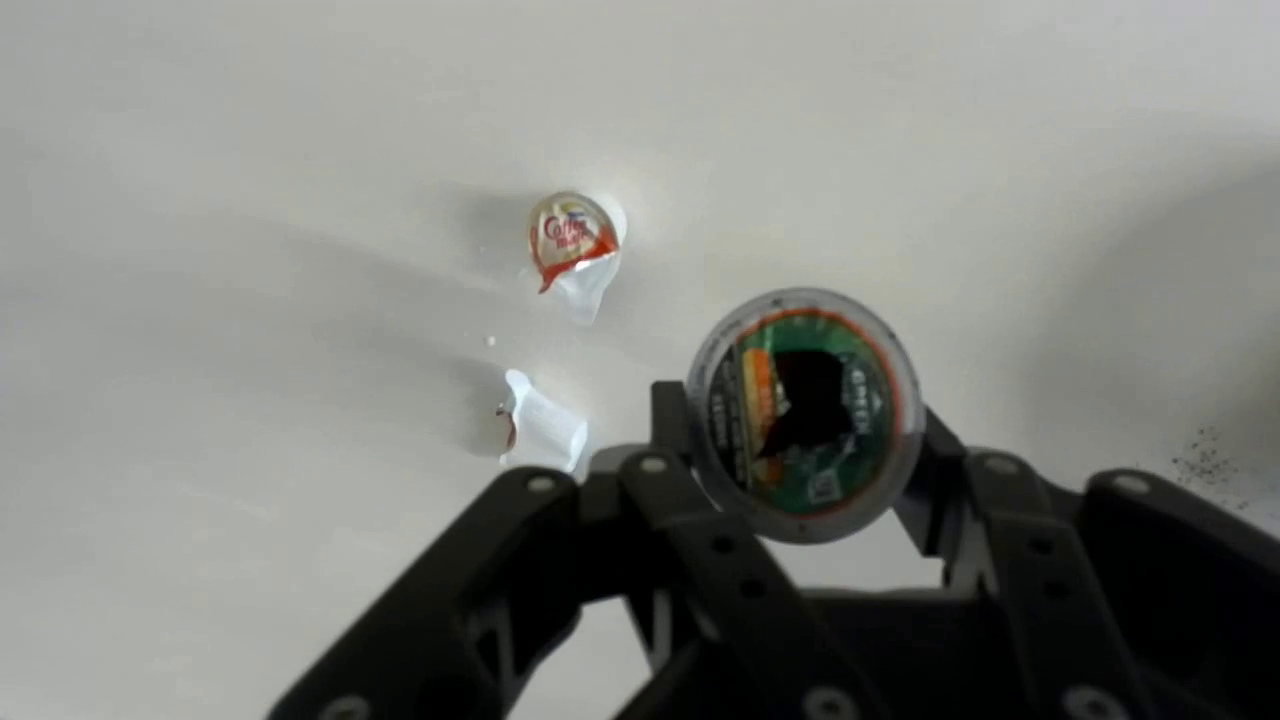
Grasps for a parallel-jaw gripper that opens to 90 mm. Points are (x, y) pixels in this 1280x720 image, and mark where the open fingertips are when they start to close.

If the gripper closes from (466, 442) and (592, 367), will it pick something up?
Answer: Yes

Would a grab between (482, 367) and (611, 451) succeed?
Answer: Yes

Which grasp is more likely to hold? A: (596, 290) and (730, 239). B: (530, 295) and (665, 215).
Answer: B

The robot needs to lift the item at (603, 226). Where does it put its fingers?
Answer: [[529, 277], [652, 213]]

